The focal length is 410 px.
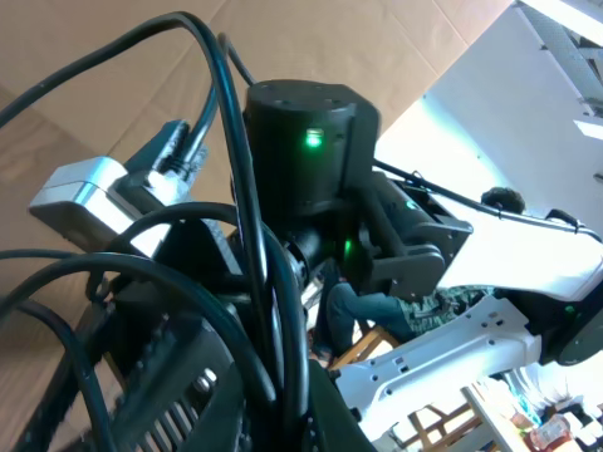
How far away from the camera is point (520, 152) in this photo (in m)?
3.841

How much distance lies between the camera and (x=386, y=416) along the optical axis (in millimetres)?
395

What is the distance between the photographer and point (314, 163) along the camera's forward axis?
212 millimetres

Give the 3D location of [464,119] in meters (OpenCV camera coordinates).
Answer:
(1.415, -0.928, 3.653)

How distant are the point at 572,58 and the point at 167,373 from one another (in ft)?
14.377

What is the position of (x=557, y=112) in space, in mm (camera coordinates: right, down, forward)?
(2263, -1010, 3747)

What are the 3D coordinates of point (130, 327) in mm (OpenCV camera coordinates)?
(-80, 47, 183)

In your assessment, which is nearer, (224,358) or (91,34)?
(224,358)

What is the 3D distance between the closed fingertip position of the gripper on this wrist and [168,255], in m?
0.088

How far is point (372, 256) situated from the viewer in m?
0.239

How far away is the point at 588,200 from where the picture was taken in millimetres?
4134

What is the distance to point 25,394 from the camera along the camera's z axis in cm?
34.6

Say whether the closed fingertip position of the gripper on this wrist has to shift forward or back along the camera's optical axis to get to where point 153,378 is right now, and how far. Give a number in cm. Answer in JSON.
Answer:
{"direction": "forward", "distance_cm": 4.8}

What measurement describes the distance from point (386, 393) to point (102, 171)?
342mm

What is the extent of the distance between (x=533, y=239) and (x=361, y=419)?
21.9 cm

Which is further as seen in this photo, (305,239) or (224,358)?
(305,239)

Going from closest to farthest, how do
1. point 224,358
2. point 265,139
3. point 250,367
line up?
point 250,367 → point 224,358 → point 265,139

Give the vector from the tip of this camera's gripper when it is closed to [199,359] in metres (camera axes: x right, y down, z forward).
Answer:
(-0.030, 0.015, 0.052)

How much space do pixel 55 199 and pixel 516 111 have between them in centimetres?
418.1

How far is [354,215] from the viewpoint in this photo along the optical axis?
0.246 meters

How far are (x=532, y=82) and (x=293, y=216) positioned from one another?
4121mm

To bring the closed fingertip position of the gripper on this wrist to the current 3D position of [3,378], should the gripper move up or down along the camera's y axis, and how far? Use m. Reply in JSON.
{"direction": "down", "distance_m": 0.101}

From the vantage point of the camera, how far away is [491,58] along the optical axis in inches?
138.36

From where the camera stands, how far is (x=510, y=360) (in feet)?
1.342

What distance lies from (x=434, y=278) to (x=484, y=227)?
0.220 ft

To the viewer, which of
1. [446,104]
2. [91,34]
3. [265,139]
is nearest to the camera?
[265,139]
